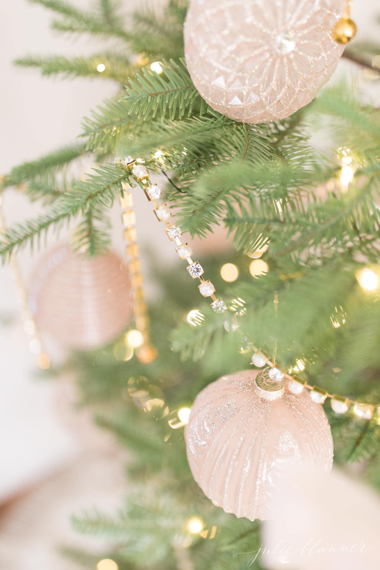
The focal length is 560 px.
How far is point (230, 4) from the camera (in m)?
0.240
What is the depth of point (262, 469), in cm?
28.7
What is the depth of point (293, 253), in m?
0.294
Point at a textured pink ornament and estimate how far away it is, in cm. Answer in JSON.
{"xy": [252, 442], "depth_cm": 29.0}
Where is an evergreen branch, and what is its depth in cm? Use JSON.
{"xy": [81, 66], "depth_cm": 37.6}
